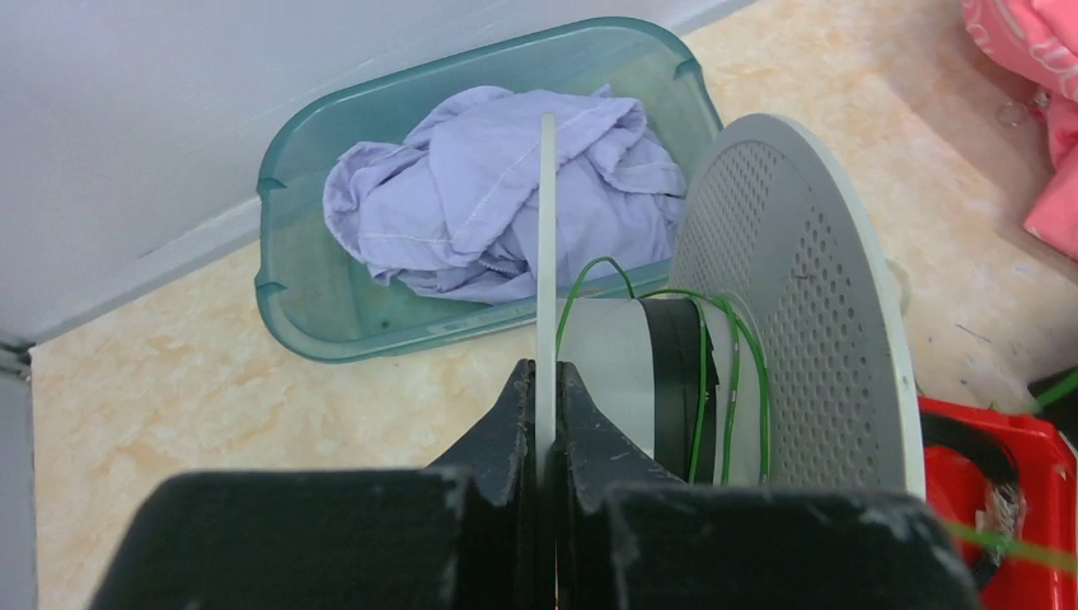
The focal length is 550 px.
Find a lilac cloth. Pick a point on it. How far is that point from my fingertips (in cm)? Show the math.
Where the fingertips would meet: at (548, 376), depth ≈ 14.9 cm
Lilac cloth: at (432, 200), depth ≈ 41.2 cm
Forward = object depth − fingertip depth = 41.2 − 14.9 = 26.3 cm
Right of the fingertips ≈ -8.6 cm
Down from the fingertips ≈ -9.8 cm
Straight-line distance = √(forward² + right² + down²) = √(26.3² + (-8.6)² + (-9.8)²) = 29.4 cm
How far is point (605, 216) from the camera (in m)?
0.412
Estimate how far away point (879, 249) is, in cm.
10.5
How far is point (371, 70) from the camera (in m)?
0.487
